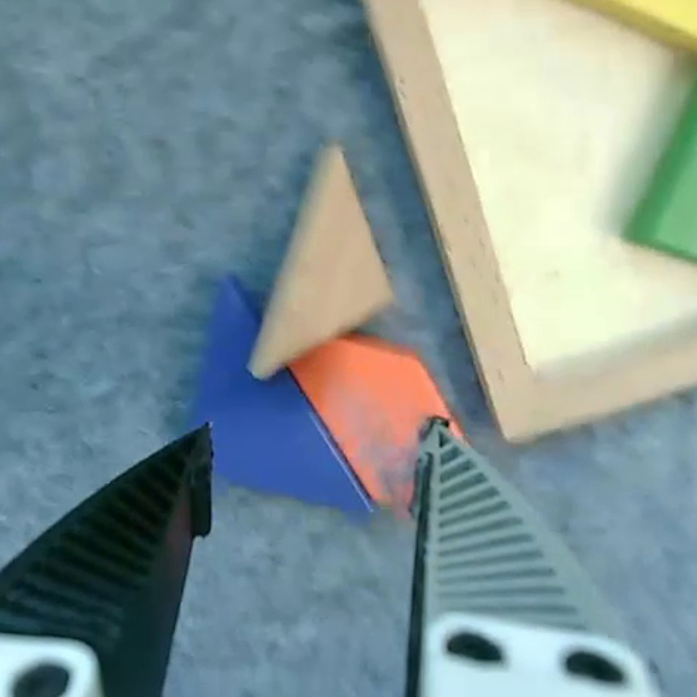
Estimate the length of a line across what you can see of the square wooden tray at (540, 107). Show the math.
True size ≈ 4.8 cm
Edges: (430, 217), (661, 147)
Apparent size = √((661 − 430)² + (217 − 147)²) = 241 px
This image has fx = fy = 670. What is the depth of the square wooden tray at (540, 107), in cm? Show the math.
Depth = focal length × true size ÷ apparent size = 670 × 4.8 ÷ 241 = 13.3 cm
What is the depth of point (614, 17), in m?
0.126
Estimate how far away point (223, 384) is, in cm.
14.8
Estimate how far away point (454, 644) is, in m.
0.075
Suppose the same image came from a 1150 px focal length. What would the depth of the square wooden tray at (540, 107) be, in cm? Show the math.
Depth = focal length × true size ÷ apparent size = 1150 × 4.8 ÷ 241 = 22.9 cm
